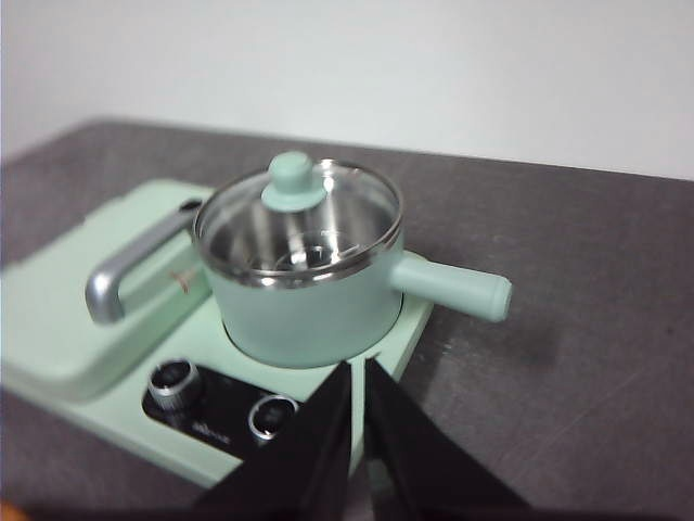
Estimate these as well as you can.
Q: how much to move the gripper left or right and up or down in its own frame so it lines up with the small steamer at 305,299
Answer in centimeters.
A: left: 3.4 centimeters, down: 6.8 centimeters
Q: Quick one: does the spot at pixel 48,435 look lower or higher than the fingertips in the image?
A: lower
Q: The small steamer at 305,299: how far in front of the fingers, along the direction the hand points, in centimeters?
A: roughly 18.5 centimeters
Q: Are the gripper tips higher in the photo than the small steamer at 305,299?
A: no
